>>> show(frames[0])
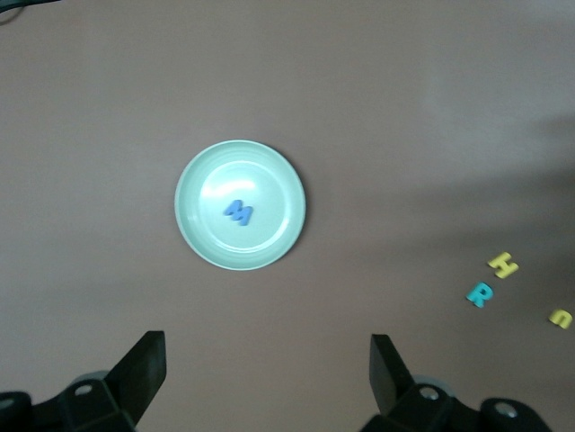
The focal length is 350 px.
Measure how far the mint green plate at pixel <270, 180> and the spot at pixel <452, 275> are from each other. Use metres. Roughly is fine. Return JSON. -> {"result_m": 0.32}
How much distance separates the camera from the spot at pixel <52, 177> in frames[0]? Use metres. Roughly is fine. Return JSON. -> {"result_m": 0.58}
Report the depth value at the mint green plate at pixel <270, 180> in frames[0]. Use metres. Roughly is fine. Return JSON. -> {"result_m": 0.54}
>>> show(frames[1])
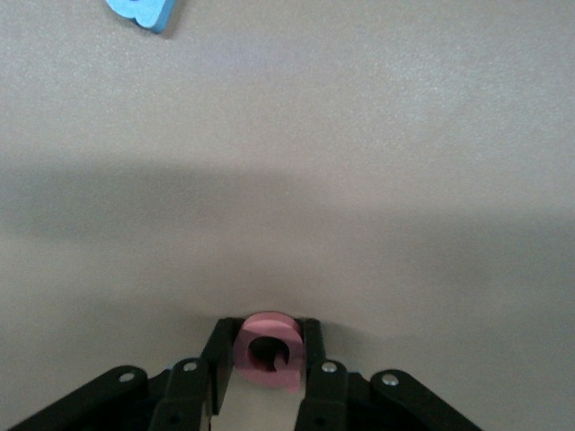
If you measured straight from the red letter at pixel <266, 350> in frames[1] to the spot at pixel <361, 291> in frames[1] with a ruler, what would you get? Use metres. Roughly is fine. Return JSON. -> {"result_m": 0.05}
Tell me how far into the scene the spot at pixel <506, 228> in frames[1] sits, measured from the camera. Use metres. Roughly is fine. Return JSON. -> {"result_m": 0.14}
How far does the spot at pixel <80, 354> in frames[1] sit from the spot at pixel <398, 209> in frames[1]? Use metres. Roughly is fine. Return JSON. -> {"result_m": 0.16}
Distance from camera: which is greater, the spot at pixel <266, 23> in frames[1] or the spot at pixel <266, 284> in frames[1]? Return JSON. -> {"result": "spot at pixel <266, 284> in frames[1]"}
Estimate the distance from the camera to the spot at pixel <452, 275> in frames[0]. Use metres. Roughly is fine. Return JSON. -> {"result_m": 0.54}
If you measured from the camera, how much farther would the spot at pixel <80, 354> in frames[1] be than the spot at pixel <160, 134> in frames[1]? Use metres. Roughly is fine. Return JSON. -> {"result_m": 0.02}
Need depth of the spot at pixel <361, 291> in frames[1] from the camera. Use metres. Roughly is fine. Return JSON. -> {"result_m": 0.15}
